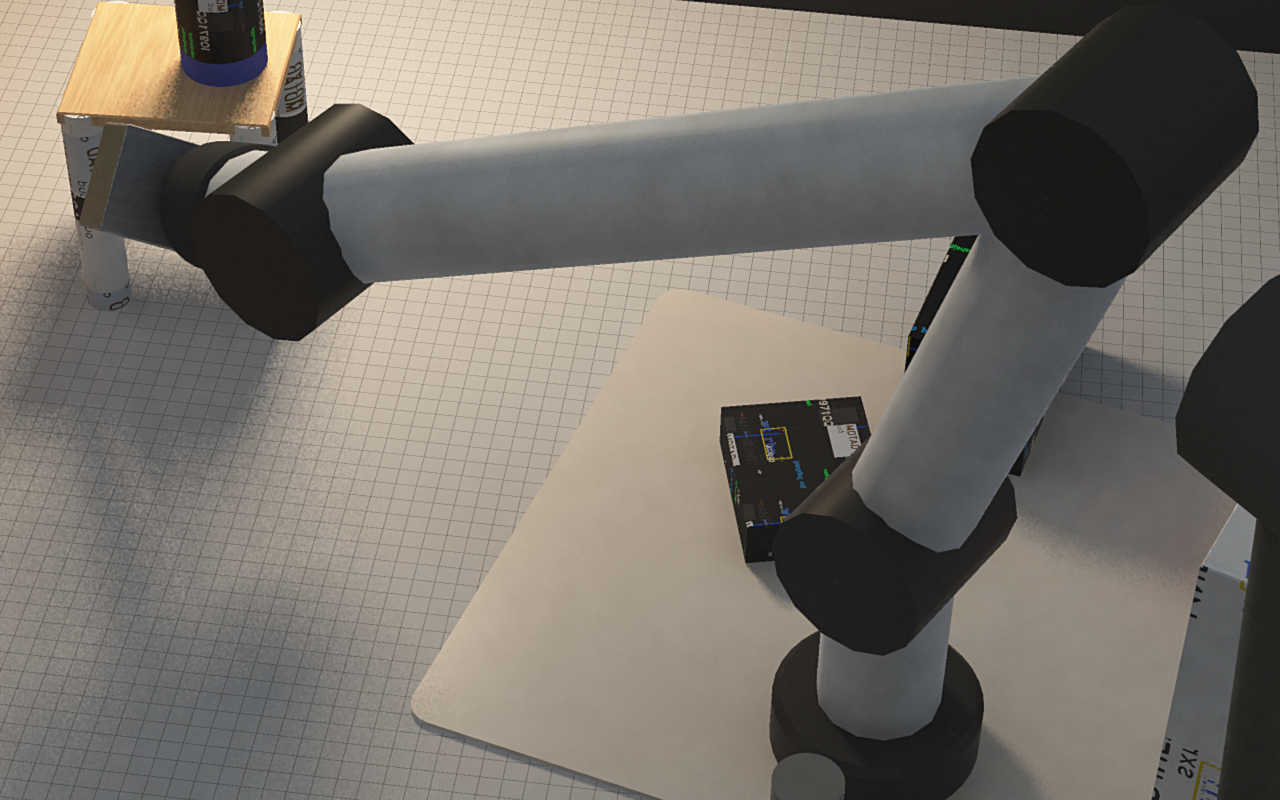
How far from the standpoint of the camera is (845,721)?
1369 millimetres

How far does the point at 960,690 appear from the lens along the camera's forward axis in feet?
4.566

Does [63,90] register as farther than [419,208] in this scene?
Yes

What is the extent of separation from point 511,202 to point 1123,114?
282 mm

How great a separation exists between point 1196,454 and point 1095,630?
591mm

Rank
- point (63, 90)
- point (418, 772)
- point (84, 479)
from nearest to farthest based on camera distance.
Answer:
1. point (418, 772)
2. point (84, 479)
3. point (63, 90)

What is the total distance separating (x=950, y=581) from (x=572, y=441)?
32.8 cm

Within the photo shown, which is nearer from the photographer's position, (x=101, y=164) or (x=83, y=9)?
(x=101, y=164)

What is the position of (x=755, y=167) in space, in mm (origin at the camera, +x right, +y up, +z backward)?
(46, 92, -1161)

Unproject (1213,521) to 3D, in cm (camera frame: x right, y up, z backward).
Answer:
(29.8, -6.3, -152.6)

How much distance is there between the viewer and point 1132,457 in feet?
5.118

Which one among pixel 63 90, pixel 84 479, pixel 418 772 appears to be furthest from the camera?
pixel 63 90

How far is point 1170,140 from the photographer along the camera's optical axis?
106.9 centimetres

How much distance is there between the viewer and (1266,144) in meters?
1.763

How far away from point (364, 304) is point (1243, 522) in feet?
1.834

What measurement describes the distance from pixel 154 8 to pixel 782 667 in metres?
0.526

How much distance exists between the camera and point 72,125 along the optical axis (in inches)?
61.04

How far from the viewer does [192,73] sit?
1.567m

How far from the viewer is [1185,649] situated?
130.9 centimetres

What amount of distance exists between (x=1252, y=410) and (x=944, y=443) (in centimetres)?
36.1

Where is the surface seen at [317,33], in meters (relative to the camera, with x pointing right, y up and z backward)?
(-0.201, 0.229, -1.832)

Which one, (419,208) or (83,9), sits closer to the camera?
(419,208)

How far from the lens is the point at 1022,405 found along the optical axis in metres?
1.192
